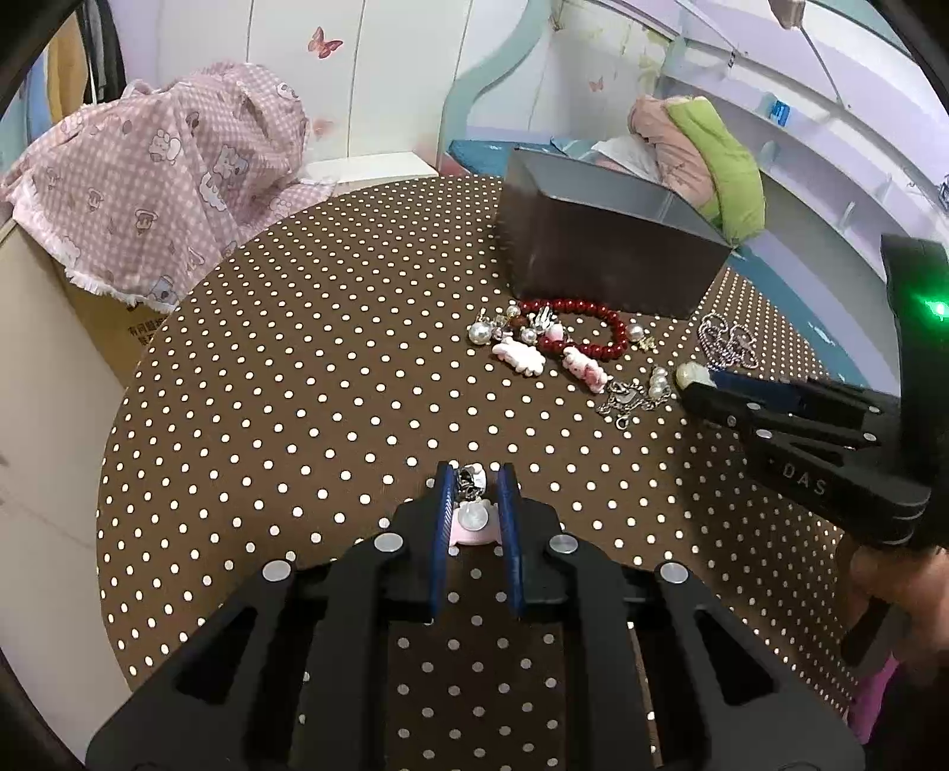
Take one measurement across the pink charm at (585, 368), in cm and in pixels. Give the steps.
Real span ≈ 2.7 cm
Edges: (564, 349), (605, 386)
Span in pixels = √((605 − 564)² + (386 − 349)²) = 55 px
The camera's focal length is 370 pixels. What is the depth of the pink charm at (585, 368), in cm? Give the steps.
Distance = focal length × real span ÷ span in pixels = 370 × 2.7 ÷ 55 = 18.2 cm
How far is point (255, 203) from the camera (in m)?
0.781
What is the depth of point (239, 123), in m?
0.535
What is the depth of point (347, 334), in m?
0.172
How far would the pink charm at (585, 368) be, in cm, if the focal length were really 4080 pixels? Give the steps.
Distance = focal length × real span ÷ span in pixels = 4080 × 2.7 ÷ 55 = 200.3 cm
